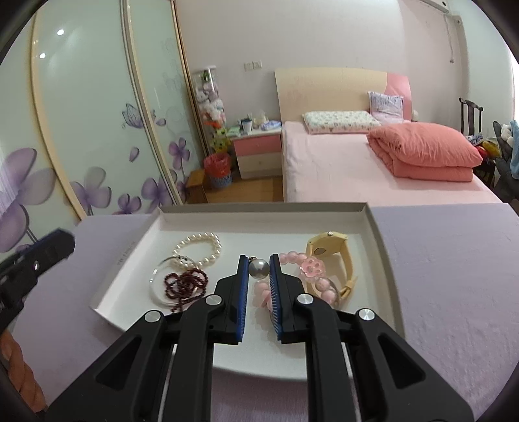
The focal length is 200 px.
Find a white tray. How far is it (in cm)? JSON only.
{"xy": [381, 247], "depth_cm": 18.1}
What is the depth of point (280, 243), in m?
0.249
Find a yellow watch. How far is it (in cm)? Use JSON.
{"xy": [328, 247], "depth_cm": 20.4}
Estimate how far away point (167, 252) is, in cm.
26.4
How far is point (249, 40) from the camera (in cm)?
141.8
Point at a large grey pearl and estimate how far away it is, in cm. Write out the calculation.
Location: (259, 268)
Edges: (257, 279), (260, 258)
Apparent size = √((260 − 257)² + (279 − 258)²) = 21 px
Physical size ≈ 1.4 cm
Distance from the camera = focal length × physical size / apparent size = 200 × 1.4 / 21 = 13.3 cm
